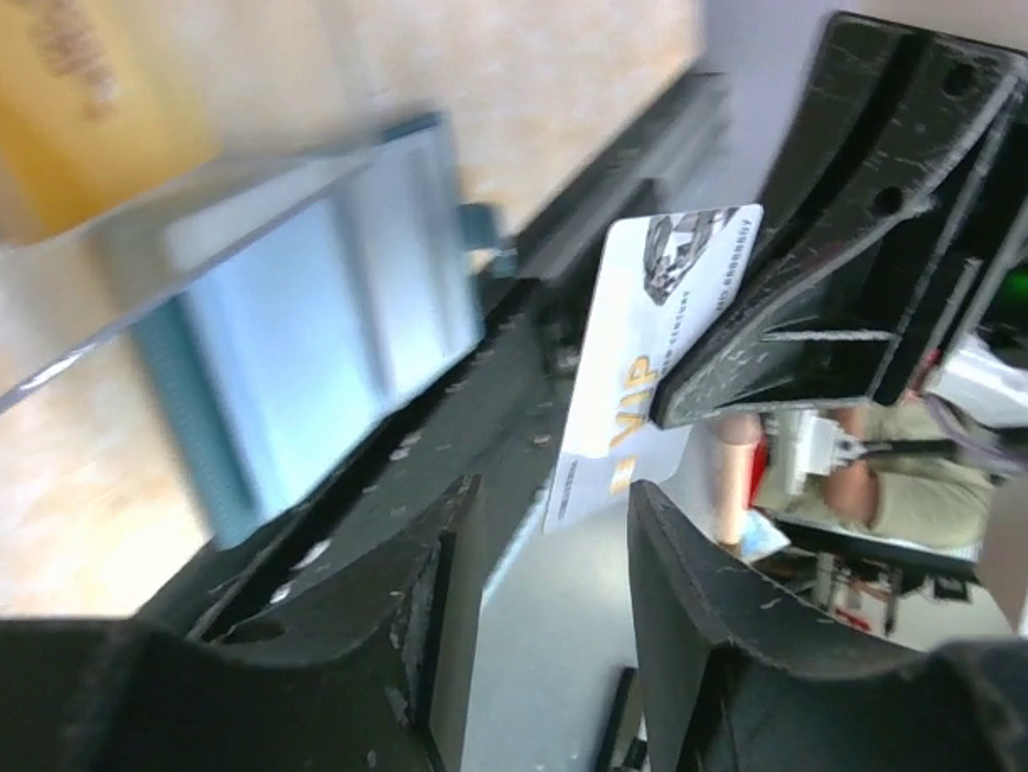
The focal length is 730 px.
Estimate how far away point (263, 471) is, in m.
0.226
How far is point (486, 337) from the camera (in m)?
0.371
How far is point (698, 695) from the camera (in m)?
0.070
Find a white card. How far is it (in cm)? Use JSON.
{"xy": [674, 253], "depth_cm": 17.5}
